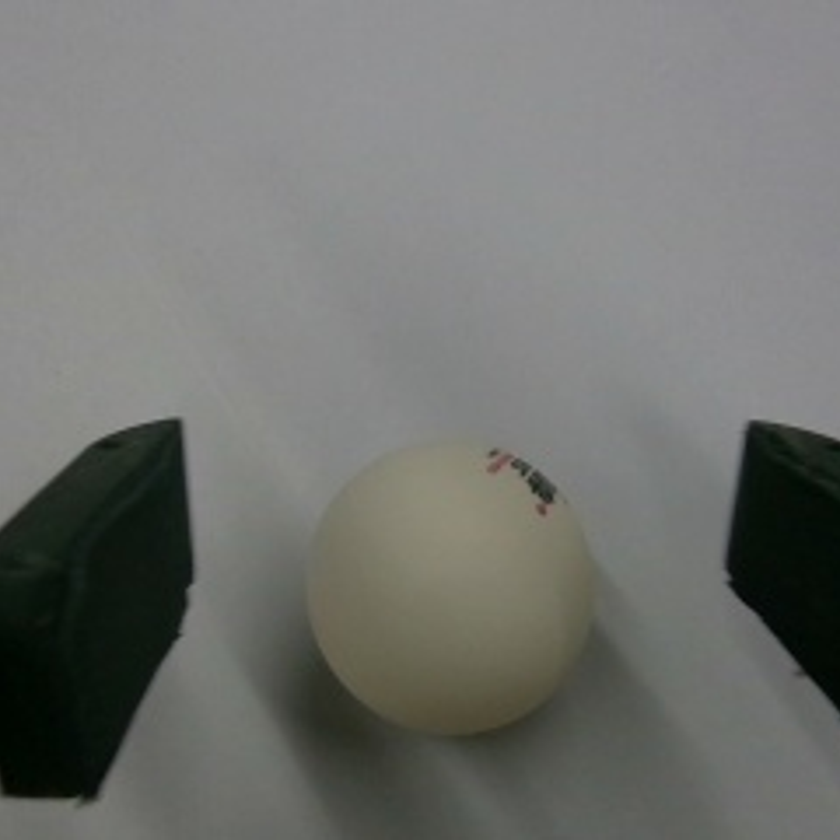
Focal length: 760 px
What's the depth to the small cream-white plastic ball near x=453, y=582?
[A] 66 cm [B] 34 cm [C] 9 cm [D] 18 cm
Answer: [C] 9 cm
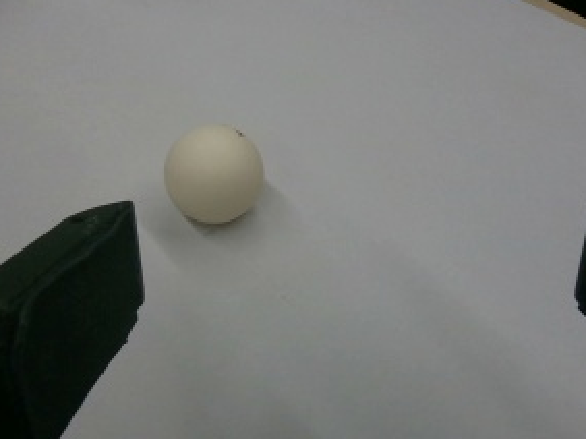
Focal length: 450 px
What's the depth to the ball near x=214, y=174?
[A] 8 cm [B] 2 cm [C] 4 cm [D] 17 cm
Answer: [D] 17 cm
